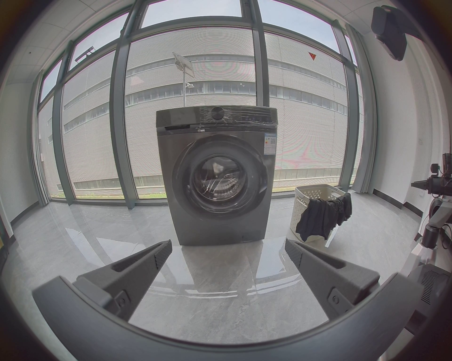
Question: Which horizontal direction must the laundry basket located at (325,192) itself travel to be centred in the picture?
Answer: Left

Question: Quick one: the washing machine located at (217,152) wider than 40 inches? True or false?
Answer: False

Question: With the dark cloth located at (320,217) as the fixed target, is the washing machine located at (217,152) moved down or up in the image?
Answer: Down

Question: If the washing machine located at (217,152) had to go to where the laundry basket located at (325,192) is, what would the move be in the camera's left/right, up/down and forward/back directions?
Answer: 34.1 inches right, then 9.1 inches down, then 10.8 inches forward

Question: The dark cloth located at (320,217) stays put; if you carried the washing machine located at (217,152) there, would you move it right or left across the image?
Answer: Right

